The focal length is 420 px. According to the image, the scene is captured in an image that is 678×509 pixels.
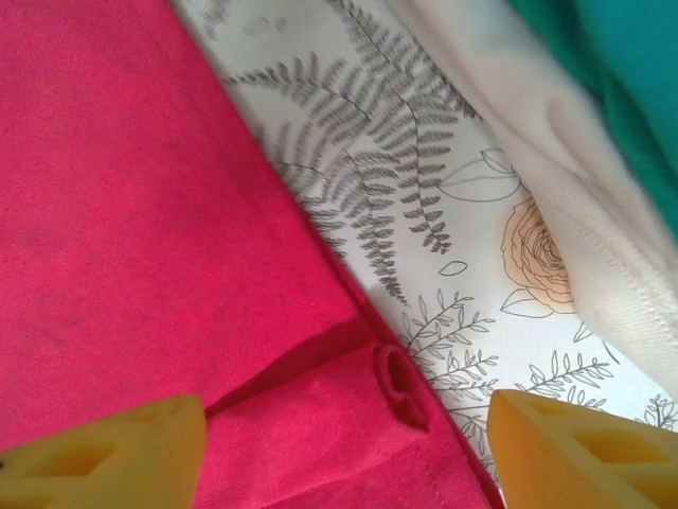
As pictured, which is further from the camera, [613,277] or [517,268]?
[517,268]

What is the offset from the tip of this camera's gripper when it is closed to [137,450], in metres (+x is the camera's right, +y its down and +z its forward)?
(-0.034, -0.004, -0.027)

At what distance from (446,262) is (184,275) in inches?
3.89

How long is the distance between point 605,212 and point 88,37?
189 millimetres

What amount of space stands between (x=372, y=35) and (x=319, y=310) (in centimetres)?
9.6

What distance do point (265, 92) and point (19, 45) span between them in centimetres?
10.7

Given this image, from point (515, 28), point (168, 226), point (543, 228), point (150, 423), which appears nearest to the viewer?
point (150, 423)

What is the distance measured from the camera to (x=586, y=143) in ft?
0.316

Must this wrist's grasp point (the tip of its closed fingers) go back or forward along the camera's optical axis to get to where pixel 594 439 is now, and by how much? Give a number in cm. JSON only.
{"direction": "back", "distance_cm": 2.2}

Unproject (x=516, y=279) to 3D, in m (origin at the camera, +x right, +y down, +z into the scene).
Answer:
(0.057, 0.008, 0.135)

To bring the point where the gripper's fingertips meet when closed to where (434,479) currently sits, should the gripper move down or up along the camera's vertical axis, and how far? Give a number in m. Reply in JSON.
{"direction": "down", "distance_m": 0.043}

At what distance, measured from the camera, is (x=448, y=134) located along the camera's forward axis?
136mm

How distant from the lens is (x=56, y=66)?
0.532 feet

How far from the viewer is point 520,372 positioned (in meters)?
0.138

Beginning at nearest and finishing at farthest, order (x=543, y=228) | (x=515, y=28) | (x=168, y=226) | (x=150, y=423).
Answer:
(x=150, y=423)
(x=515, y=28)
(x=543, y=228)
(x=168, y=226)

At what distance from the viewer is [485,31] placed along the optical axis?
0.099 meters

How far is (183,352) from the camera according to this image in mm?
164

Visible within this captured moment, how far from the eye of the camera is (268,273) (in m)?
0.153

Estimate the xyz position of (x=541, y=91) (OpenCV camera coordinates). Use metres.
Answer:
(0.047, -0.038, 0.097)

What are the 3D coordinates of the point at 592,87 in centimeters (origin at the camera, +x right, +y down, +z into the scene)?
(5.6, -3.7, 9.1)

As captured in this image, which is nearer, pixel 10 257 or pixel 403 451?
pixel 403 451

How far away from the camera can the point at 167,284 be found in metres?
0.163

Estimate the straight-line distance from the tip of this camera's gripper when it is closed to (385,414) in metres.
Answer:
0.049

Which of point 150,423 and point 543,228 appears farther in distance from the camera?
point 543,228

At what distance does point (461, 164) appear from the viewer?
13.6 cm

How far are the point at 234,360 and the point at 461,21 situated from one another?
13.4 cm

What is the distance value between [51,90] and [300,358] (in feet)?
0.478
